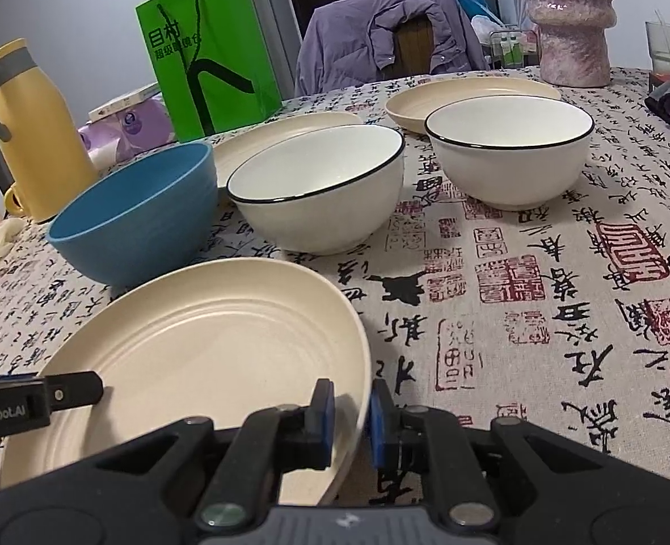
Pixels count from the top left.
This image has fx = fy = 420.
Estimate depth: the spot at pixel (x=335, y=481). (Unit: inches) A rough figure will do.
I'd estimate 5 in.
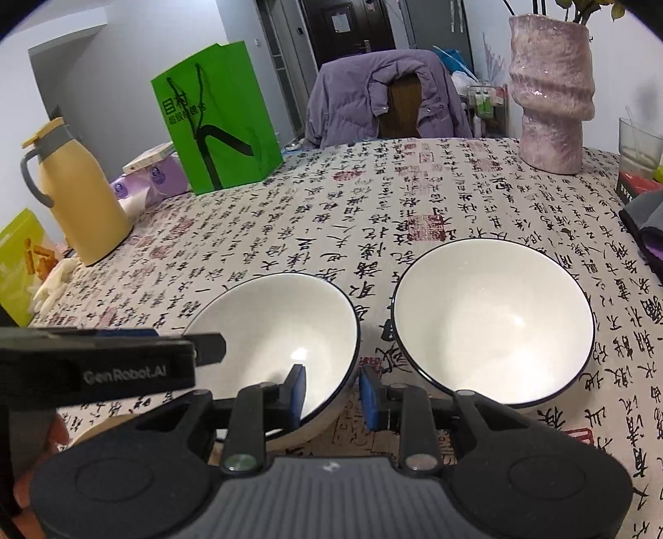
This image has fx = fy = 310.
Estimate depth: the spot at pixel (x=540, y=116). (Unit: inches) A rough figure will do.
I'd estimate 12 in.
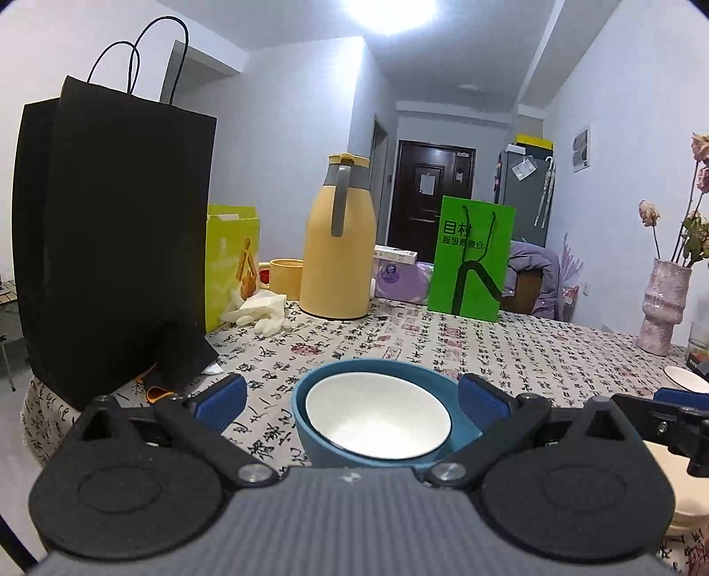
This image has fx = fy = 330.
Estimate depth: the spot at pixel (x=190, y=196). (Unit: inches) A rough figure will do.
I'd estimate 16 in.
